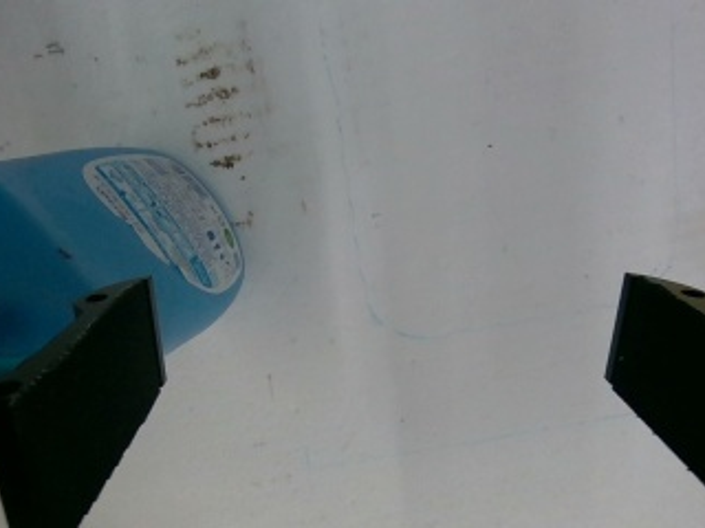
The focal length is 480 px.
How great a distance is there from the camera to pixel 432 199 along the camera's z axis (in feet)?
0.86

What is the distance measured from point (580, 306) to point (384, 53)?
0.587ft

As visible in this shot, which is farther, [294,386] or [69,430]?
[294,386]

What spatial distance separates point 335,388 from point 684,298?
21.9cm

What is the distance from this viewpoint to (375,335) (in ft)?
0.91

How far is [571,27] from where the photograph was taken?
0.25 metres

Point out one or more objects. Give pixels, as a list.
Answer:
- bottle (73, 232)

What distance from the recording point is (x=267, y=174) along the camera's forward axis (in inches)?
10.08

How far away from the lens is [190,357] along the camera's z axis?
0.901 ft

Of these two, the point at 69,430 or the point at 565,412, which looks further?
the point at 565,412

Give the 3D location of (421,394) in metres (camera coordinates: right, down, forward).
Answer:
(0.041, 0.078, 0.286)

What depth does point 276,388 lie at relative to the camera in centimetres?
28.1

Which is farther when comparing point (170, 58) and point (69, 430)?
point (170, 58)

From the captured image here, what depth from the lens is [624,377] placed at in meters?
0.10

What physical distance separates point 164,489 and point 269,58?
0.26 m

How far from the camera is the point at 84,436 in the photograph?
71mm

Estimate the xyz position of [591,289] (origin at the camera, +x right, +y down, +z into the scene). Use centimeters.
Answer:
(13.6, 1.4, 27.8)

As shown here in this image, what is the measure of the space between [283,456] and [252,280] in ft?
0.37
